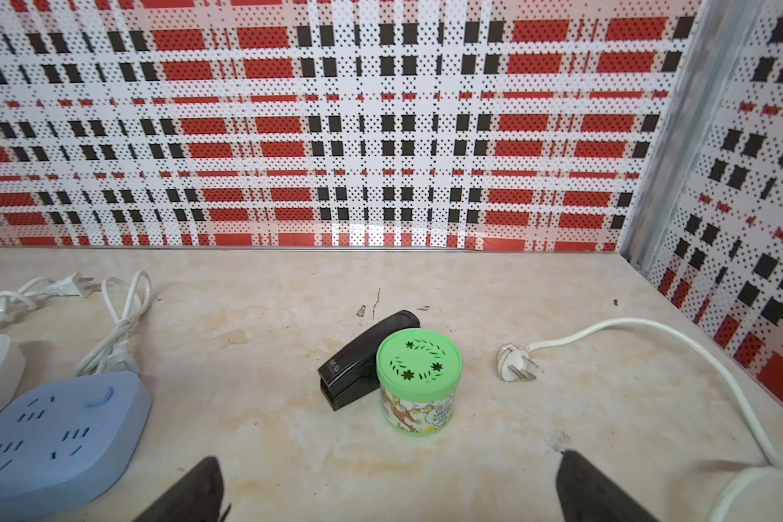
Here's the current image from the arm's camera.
end effector to the green tin at pixel [418, 375] axial: 13.9 cm
distance, fingertips to the blue socket box at pixel [48, 443]: 28.7 cm
the black stapler at pixel [355, 365] forward offset from the gripper tips along the gripper's axis: 16.5 cm
the green tin at pixel [418, 375] lateral side relative to the gripper: right
the black stapler at pixel [355, 365] left or right of hand: left
